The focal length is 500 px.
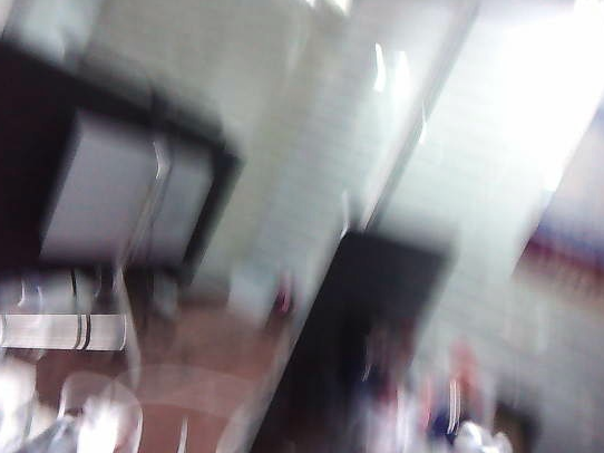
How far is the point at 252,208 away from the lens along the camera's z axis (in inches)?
75.10

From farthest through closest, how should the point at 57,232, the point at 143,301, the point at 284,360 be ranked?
the point at 143,301 → the point at 57,232 → the point at 284,360

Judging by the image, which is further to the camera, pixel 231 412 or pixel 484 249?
pixel 484 249

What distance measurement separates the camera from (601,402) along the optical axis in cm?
136.9

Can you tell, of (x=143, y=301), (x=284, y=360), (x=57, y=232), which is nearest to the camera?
(x=284, y=360)

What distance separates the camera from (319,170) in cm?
180.2

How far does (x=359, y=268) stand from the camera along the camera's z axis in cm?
65.7

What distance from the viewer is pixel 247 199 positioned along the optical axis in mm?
1919

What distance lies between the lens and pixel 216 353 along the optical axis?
52.34 inches

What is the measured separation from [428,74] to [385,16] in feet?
0.865

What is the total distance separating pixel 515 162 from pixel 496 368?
621mm

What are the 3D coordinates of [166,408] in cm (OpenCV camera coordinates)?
(-26.2, 35.3, 98.2)

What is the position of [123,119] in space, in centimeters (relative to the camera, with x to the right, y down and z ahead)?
(-33.0, -19.6, 95.3)

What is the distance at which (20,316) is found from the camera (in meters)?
1.024

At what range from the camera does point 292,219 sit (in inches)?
72.34

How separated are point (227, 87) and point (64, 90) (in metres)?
1.201

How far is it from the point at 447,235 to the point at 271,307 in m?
0.630

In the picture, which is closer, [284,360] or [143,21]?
[284,360]

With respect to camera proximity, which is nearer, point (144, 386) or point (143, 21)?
point (144, 386)

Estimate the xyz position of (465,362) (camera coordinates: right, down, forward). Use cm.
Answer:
(49.9, 41.4, 152.7)

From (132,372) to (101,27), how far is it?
179.5 cm

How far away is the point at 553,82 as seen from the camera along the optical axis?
1489 mm

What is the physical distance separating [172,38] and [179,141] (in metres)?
1.207
